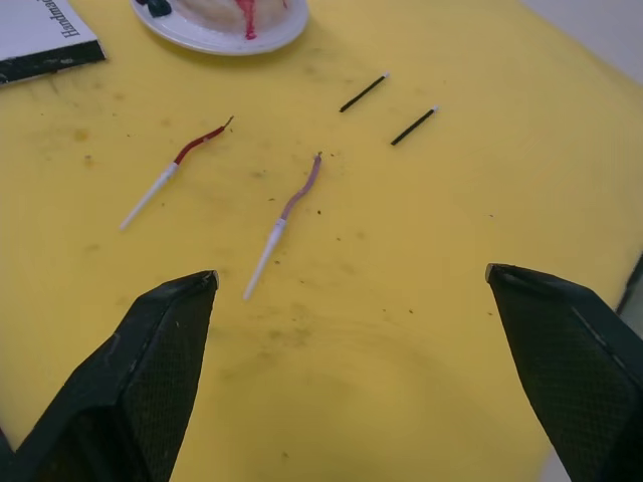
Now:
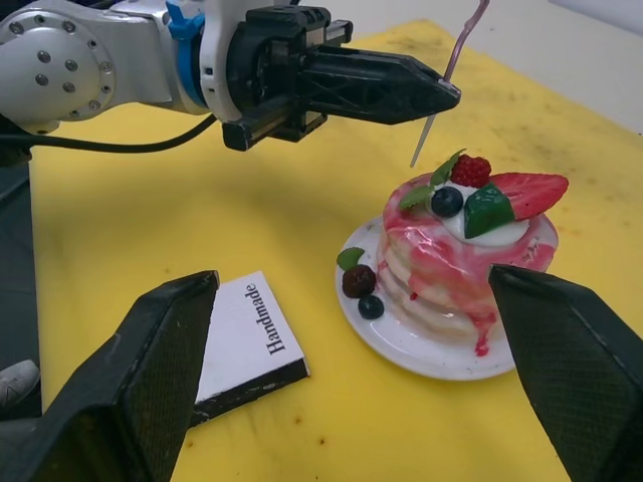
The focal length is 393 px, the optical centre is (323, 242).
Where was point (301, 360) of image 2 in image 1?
[96, 42]
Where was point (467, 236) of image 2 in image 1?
out of view
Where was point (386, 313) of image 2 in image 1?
[173, 12]
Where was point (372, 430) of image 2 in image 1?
[163, 95]
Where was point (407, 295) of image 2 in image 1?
out of view
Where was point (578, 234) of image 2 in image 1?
out of view
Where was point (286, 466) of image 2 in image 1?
[87, 113]
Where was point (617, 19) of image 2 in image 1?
out of view
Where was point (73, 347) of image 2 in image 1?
out of view
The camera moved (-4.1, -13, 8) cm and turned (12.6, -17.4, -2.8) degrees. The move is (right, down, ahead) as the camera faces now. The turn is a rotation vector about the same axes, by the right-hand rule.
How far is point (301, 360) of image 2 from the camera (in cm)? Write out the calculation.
In image 1: (96, 42)
Lens distortion: small
With the camera's turn undone = (96, 42) rotated by (-12.6, 17.4, 2.8) degrees = (252, 150)
Parallax in y = 150 - 360 = -210 px
Pixels from centre = 150 - 242 = -92 px
Depth = (focal length * move down - pixels from centre * move ahead) / parallax = (393 * (-13) - (-92) * 8) / (-210) = (-5109 - (-736)) / (-210) = -4373 / (-210) = 20.8 cm
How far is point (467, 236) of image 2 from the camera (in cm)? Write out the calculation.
In image 1: out of view, so can't triangulate
Estimated depth: about 17.0 cm
